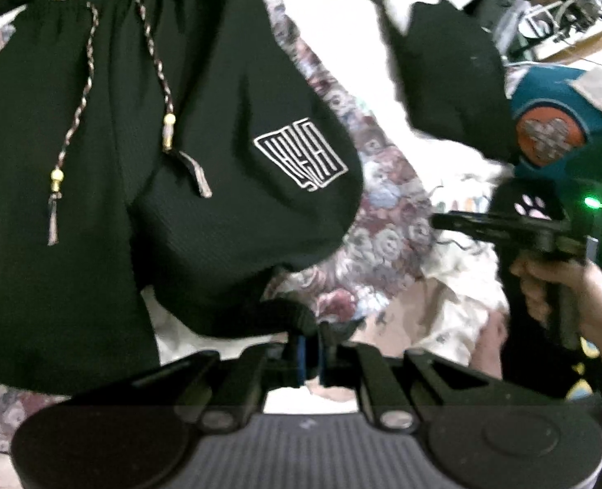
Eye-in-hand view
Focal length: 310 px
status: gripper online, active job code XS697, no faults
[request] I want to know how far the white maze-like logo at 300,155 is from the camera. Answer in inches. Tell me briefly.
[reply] I'd say 11.4 in.
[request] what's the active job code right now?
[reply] it's XS697
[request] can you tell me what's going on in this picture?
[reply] a gripper reaches in from the bottom toward some dark clothing with braided drawstrings laid out on floral and white fabric, with a hand and other colourful items off to the right.
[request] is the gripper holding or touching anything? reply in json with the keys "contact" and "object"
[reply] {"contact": true, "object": "edge of the black fabric"}
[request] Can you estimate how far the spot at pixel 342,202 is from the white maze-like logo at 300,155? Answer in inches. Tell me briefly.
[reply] Looks like 2.5 in.
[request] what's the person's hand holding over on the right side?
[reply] it's a black handheld device with a grip and a small green light on it.
